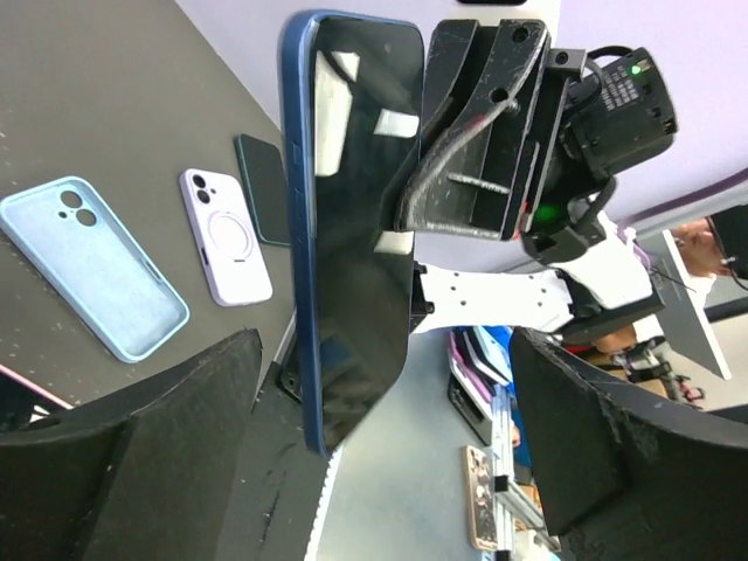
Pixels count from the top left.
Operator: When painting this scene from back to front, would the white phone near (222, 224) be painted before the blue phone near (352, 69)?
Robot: Yes
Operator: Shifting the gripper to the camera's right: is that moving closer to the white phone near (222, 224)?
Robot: No
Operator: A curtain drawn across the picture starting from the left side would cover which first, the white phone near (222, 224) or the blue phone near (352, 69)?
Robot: The white phone
